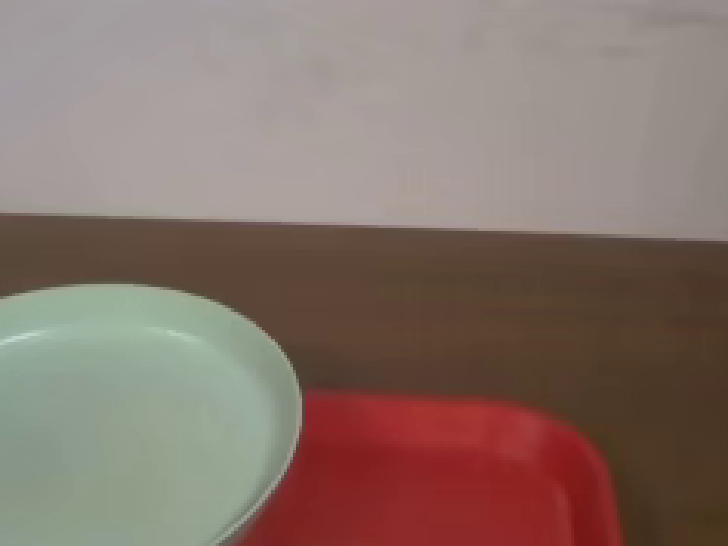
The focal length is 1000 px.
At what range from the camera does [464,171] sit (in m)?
0.61

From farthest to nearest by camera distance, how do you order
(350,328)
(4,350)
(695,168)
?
(695,168), (350,328), (4,350)

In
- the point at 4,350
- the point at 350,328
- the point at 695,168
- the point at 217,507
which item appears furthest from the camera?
the point at 695,168

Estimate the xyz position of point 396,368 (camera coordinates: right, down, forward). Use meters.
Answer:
(0.016, 0.046, 0.476)

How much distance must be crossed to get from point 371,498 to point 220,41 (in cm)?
31.2

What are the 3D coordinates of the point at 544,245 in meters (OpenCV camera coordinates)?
(0.109, -0.016, 0.606)

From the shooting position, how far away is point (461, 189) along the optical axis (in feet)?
2.01

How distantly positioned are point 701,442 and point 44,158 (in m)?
0.42

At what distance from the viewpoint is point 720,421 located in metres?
0.44

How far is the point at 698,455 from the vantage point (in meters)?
0.41

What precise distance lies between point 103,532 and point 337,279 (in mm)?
236

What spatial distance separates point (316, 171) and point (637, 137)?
19.1cm

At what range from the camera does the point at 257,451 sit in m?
0.40

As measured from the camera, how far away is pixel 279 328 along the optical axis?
51.0 centimetres

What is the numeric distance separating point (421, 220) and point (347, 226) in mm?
46

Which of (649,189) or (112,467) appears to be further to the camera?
(649,189)

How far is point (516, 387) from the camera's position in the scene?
46.2 centimetres

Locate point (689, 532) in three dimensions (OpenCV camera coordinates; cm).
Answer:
(12.3, 9.8, 37.1)

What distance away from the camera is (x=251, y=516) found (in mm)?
350

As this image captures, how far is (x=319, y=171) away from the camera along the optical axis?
2.023ft

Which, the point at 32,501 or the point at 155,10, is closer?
the point at 32,501

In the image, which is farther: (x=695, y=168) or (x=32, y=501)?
(x=695, y=168)

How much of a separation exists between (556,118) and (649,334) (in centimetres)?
14.9
